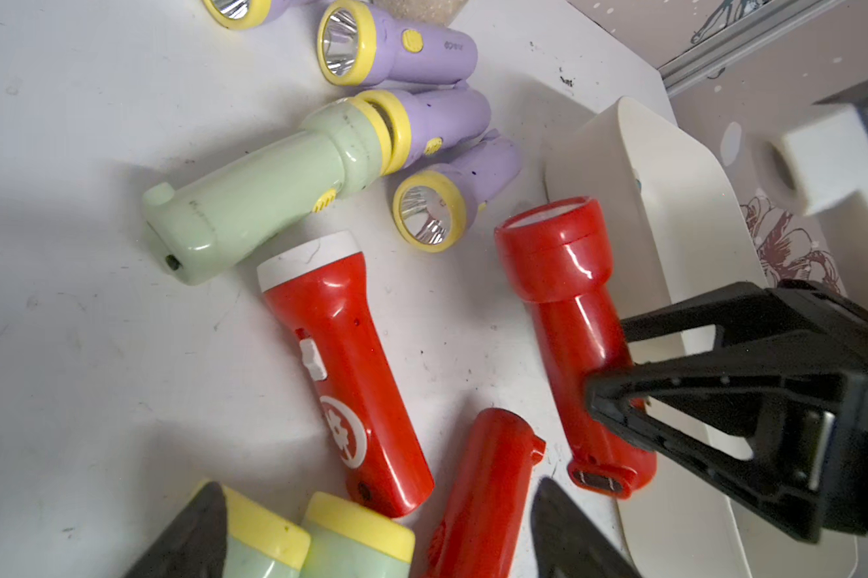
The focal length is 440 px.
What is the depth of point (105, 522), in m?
0.153
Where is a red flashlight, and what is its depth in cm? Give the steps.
Position in the image: (312, 281)
Endpoints: (301, 245), (410, 511)
Apparent size = √((410 - 301)² + (511 - 245)²) = 287 px
True size ≈ 11.4 cm
Depth = focal length · true size / apparent size = 440 · 11.4 / 287 = 17.5 cm
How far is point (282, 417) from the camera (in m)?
0.199
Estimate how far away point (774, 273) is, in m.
0.650
